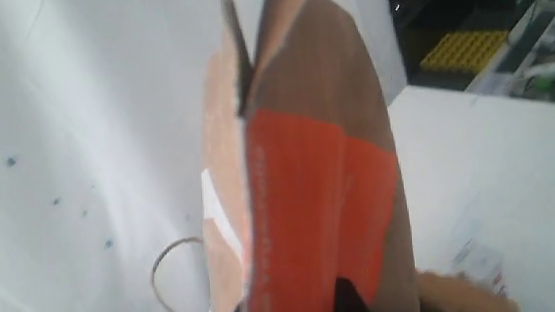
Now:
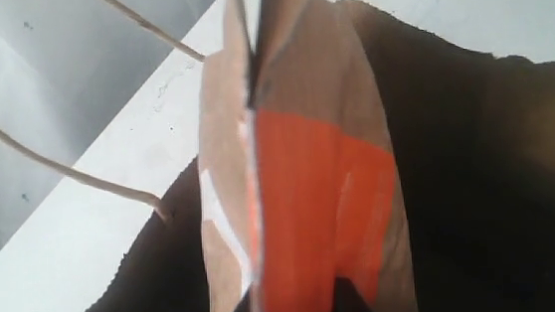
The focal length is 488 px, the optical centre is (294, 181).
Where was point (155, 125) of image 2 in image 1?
hidden
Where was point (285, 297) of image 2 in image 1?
moved
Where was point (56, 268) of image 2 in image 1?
out of view
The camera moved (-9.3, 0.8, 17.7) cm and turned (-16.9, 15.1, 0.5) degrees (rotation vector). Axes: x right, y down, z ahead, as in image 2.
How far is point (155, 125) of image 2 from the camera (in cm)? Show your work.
Match in image 1: hidden, so can't triangulate
Estimated depth ≈ 55.5 cm
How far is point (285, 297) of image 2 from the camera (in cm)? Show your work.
Match in image 1: it moved, so can't triangulate
Estimated depth ≈ 8.2 cm
